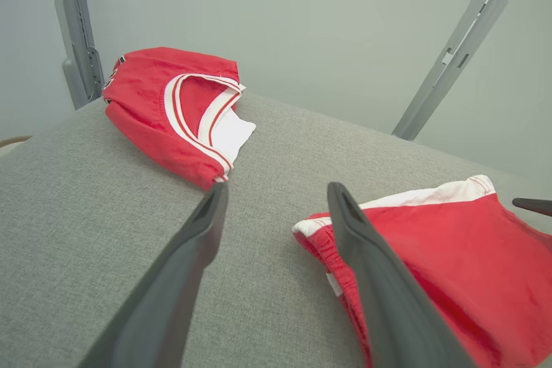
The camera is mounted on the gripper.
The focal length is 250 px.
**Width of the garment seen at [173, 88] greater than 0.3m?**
no

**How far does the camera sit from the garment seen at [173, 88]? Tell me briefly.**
From the viewpoint of this photo, the garment seen at [173, 88] is 0.281m away.

